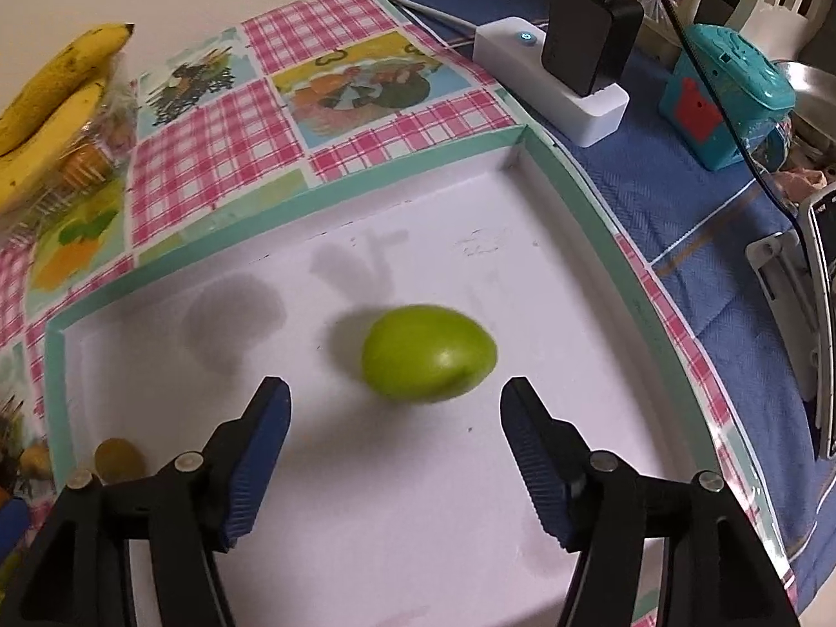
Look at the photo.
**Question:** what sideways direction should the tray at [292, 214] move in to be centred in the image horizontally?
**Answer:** right

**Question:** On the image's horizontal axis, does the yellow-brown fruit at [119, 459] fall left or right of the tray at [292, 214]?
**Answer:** left

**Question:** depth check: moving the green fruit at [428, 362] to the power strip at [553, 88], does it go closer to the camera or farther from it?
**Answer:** farther

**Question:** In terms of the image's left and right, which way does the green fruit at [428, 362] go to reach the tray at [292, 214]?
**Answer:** left

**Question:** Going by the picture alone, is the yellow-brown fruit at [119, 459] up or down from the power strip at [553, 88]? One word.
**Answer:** down

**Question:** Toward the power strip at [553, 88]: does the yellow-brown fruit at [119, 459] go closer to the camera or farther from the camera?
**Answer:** farther

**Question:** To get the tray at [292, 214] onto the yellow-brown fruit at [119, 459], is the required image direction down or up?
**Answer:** down

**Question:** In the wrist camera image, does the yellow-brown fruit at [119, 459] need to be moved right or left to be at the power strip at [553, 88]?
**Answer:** right

